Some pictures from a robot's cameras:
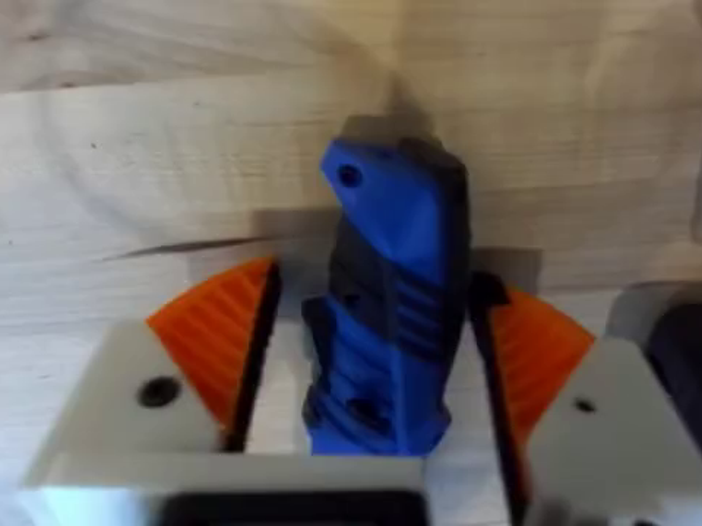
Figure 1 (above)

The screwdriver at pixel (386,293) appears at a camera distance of 6.6 inches.
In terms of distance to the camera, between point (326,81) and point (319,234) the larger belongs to point (319,234).
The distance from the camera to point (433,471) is 10.1 inches.
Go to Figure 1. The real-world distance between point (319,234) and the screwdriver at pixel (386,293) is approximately 1.7 inches.
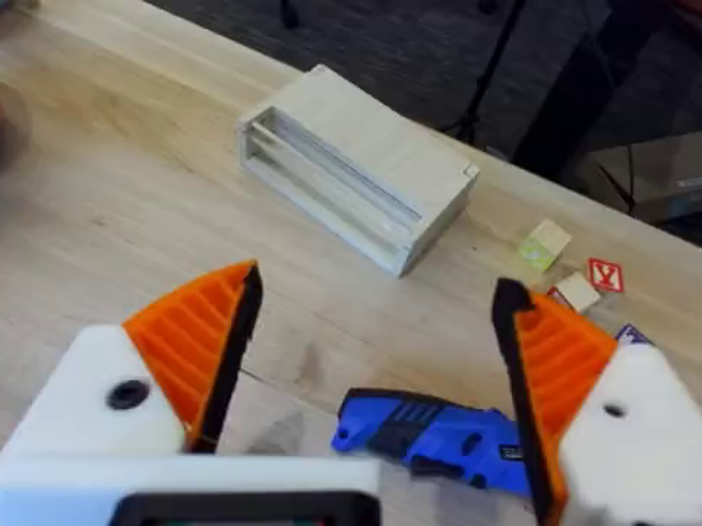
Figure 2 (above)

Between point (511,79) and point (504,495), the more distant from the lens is point (511,79).
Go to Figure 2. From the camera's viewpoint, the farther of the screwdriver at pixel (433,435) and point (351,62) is point (351,62).
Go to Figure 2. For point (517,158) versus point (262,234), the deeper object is point (517,158).
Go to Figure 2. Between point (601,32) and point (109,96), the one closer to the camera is point (109,96).
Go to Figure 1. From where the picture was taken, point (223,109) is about 6.9 inches away.
